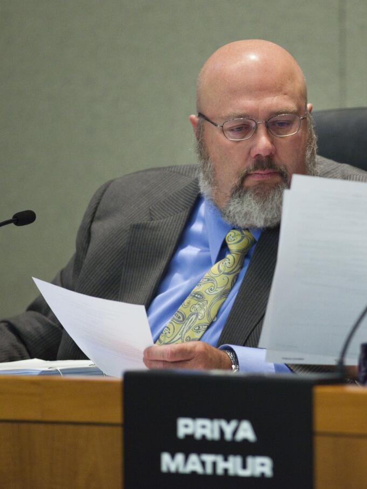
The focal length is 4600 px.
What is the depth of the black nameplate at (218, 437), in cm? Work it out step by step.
Edge pixels: (123, 379), (338, 381)
Actual size ≈ 29.3 cm
Apparent size = √((338 - 123)² + (381 - 379)²) = 215 px
Depth = focal length · actual size / apparent size = 4600 · 29.3 / 215 = 626.9 cm
